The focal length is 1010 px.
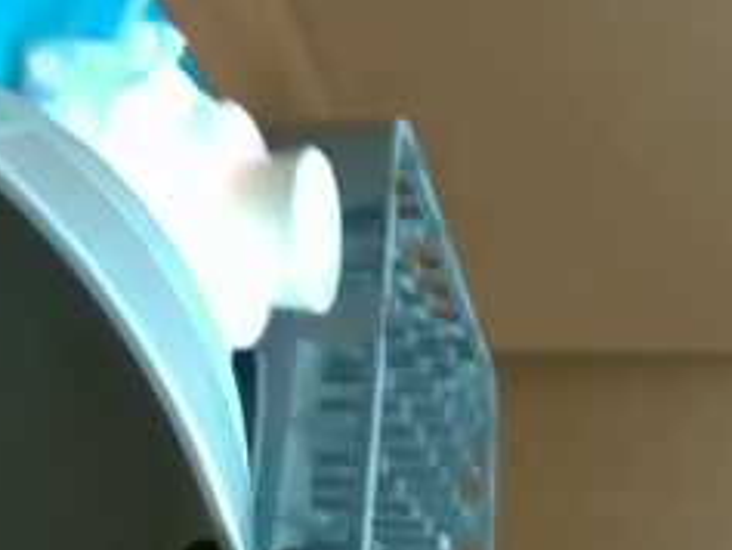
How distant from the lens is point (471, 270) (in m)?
1.095

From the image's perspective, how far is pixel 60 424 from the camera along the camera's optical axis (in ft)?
0.401

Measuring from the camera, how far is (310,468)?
55.6cm

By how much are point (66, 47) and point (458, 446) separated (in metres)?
0.550

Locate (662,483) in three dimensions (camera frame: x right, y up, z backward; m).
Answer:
(0.326, -0.231, -1.174)

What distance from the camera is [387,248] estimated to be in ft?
1.987

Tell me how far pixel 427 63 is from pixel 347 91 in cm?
7.7

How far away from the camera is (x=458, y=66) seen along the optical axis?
806mm

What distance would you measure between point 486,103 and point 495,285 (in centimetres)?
31.7

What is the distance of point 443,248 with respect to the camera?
2.603ft

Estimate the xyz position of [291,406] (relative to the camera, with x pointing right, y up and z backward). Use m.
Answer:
(-0.044, -0.074, -0.572)

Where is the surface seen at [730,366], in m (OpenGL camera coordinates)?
(0.412, -0.103, -1.207)

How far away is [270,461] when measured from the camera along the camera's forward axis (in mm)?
560

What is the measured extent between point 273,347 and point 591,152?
0.419 metres

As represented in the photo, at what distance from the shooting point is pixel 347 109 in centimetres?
86.7

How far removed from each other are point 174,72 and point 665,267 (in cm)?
74.6

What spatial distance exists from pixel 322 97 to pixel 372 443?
35.5cm

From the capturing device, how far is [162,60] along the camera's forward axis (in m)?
0.394
